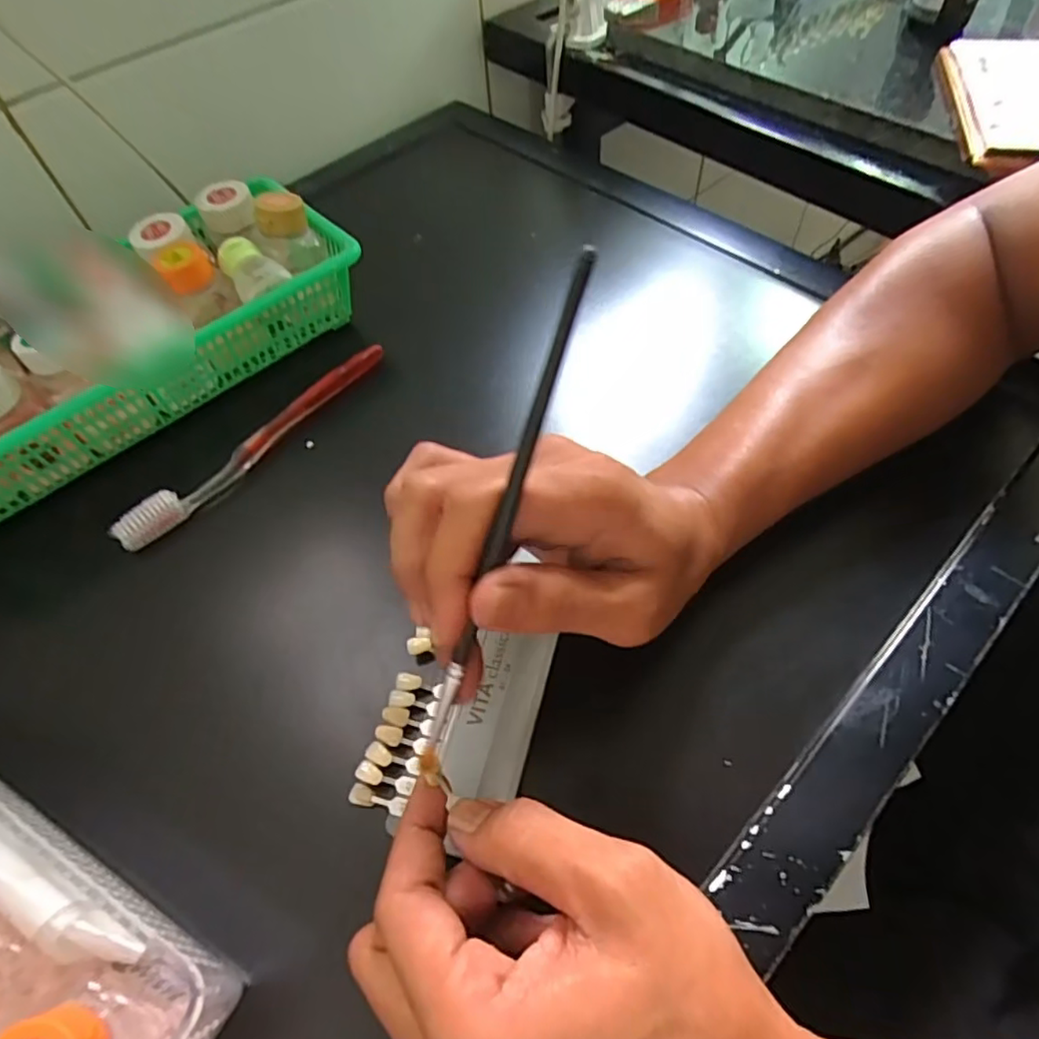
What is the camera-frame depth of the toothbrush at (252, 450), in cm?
37.3
